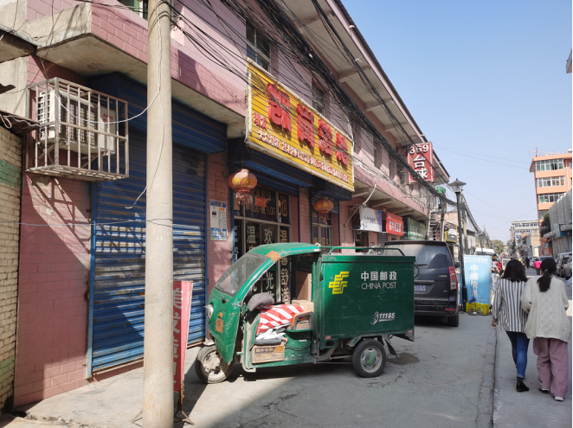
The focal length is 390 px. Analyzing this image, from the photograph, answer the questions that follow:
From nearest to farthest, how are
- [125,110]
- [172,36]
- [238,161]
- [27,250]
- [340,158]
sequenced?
[27,250], [125,110], [172,36], [238,161], [340,158]

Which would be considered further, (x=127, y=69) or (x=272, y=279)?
(x=272, y=279)

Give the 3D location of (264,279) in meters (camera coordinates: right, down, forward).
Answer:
(-0.52, 1.56, 9.27)

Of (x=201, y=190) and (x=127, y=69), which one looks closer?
(x=127, y=69)

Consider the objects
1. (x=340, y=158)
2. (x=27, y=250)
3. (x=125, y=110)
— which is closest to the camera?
(x=27, y=250)

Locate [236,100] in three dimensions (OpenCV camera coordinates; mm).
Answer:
(-898, -2046, 7035)

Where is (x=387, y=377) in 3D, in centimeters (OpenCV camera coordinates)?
(142, 230, 548)

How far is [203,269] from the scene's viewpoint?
24.7 ft

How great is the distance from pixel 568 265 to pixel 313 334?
2654 centimetres

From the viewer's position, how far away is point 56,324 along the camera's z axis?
4801 mm

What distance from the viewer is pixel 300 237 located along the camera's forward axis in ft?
36.7

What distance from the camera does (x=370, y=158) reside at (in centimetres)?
1712

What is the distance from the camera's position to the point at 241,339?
5.06 m

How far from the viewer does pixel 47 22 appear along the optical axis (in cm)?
467

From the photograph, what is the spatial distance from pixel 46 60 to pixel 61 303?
3075 millimetres

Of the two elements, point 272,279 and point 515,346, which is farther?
point 272,279

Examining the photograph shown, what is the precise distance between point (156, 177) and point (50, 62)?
2.63 m

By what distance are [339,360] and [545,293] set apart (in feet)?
9.86

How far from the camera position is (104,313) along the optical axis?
545 cm

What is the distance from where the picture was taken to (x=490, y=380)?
5.41 m

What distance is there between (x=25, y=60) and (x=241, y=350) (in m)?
4.45

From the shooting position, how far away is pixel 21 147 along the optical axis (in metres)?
4.57

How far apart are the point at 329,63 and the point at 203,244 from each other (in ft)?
29.5
